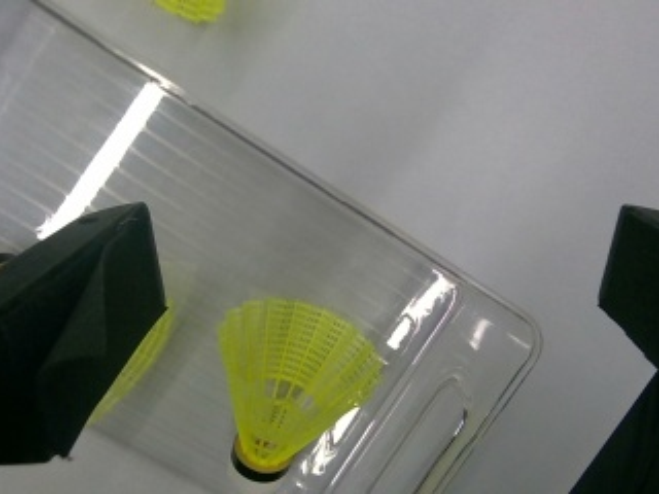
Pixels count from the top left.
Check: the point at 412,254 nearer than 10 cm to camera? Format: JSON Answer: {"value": false}
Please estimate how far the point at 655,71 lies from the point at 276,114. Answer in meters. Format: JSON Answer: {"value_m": 0.178}
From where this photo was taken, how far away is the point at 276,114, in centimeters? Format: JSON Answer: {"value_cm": 19.5}
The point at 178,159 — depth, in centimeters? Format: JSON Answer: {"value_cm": 19.6}
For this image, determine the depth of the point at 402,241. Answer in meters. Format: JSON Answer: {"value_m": 0.203}
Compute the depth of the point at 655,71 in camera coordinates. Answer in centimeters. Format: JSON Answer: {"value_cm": 19.8}
